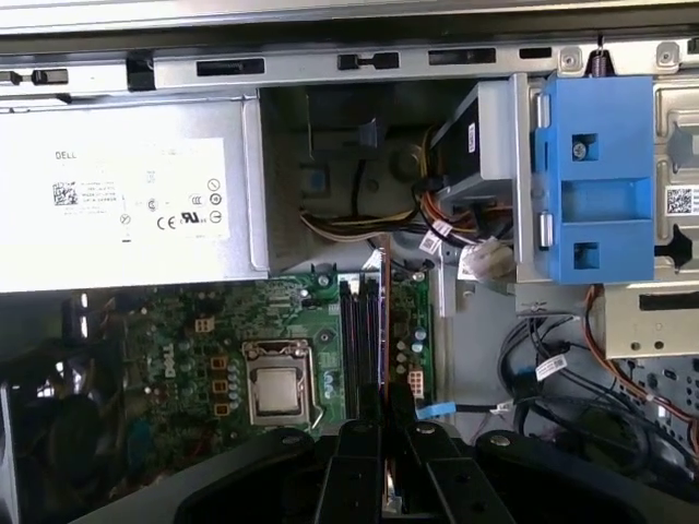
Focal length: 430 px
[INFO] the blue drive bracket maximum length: 8.1 centimeters
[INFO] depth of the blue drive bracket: 17.8 centimeters
